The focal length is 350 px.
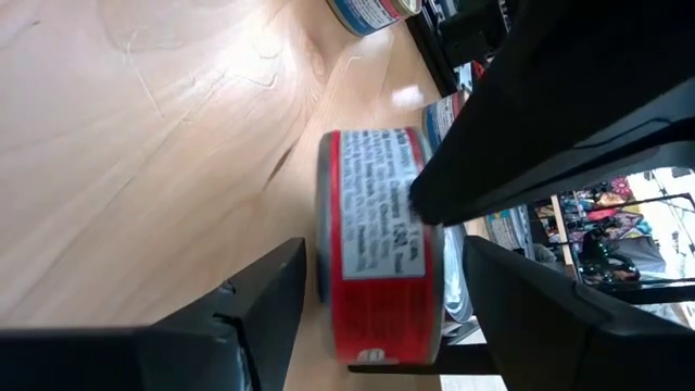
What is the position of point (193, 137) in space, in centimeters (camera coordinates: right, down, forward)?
(-4.9, -1.9, 11.6)

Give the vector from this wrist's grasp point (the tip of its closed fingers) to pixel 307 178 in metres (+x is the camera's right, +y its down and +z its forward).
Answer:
(-0.027, -0.026, 0.055)

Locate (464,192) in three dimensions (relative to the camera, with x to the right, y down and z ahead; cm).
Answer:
(3.3, 0.0, 9.7)

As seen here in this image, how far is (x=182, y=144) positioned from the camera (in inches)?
4.41

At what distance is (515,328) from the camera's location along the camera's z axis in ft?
0.256

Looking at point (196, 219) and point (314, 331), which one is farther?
point (314, 331)

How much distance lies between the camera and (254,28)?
0.157 meters

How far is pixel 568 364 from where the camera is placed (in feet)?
0.202

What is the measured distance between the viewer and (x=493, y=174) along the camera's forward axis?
91 millimetres

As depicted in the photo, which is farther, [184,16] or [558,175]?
[184,16]

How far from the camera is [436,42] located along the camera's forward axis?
0.390m

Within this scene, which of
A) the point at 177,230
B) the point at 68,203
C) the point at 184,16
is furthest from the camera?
the point at 184,16

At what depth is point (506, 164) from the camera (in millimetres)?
88

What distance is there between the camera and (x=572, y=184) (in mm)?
92

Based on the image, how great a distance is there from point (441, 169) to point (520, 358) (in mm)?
51

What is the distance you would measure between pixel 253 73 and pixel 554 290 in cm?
13.2

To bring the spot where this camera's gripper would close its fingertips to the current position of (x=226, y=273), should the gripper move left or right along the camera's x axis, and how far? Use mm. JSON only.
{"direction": "left", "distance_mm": 49}

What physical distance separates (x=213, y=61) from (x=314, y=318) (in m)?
0.109

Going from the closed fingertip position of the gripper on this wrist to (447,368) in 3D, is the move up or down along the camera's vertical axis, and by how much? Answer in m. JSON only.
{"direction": "down", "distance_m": 0.061}

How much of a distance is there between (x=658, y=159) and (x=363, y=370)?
0.138 m

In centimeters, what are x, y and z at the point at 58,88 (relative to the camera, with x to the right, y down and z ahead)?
(-7.0, -2.6, 8.7)

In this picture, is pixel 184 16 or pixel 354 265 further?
pixel 184 16

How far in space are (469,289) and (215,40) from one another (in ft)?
0.413

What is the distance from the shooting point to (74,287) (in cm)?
8.1

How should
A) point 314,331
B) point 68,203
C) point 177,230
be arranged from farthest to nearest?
point 314,331 > point 177,230 > point 68,203

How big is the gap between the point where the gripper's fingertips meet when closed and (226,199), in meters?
0.055
